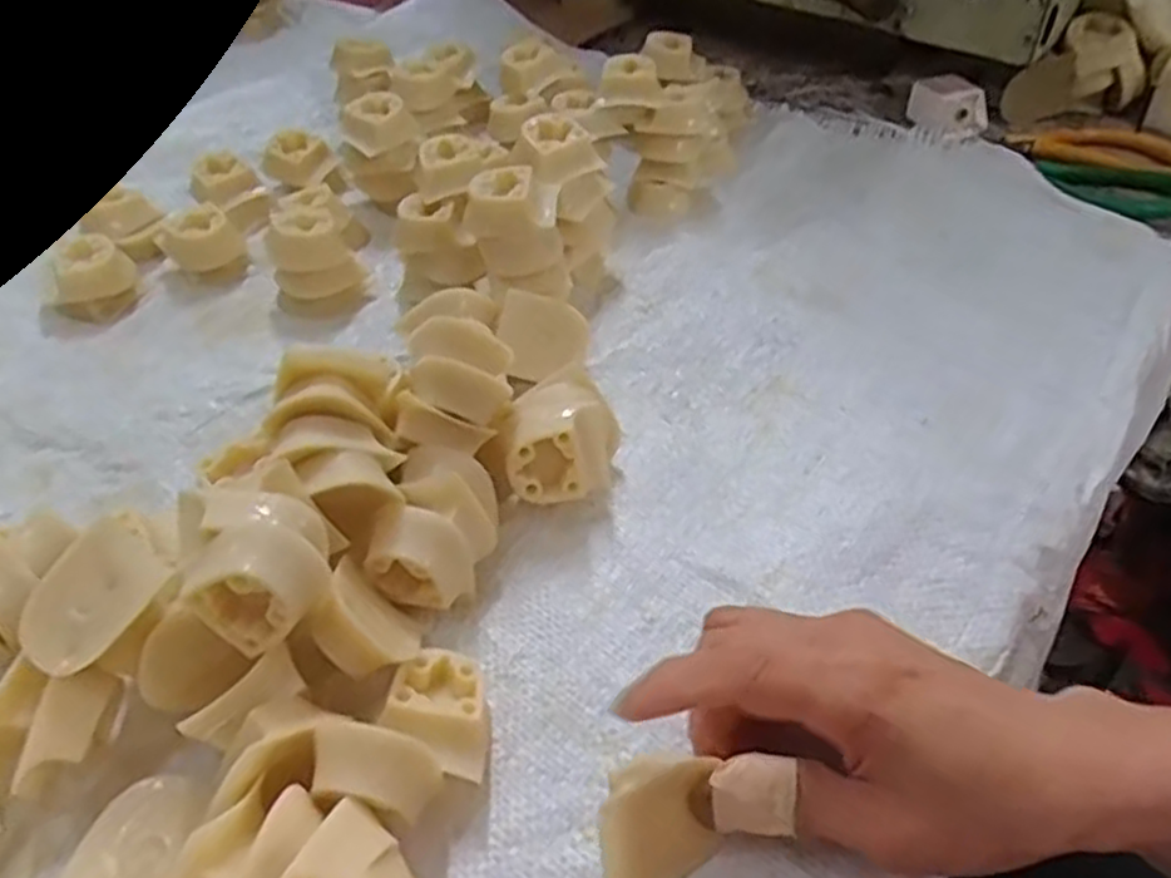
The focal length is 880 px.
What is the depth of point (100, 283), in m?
0.458
